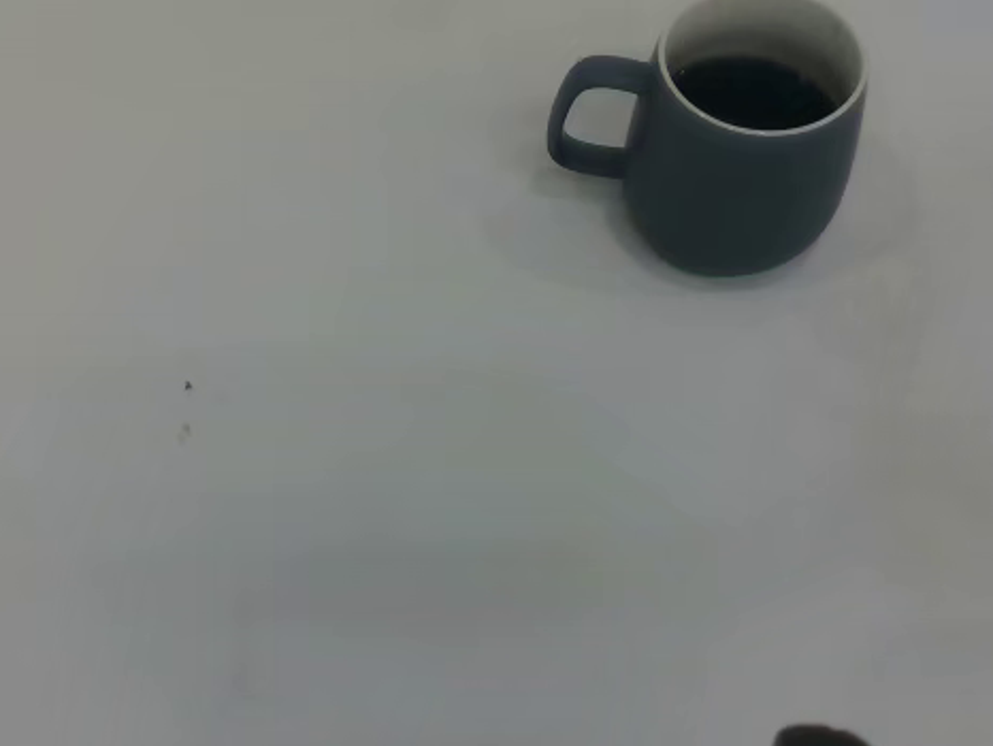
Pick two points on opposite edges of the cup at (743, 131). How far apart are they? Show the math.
True size: about 10.6 cm
Edge pixels: (654, 49), (833, 214)
Size in the image = sqrt((833 - 654)^2 + (214 - 49)^2) = 243 px
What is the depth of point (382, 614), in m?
0.516
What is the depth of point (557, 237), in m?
0.592
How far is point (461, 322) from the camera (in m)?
0.574
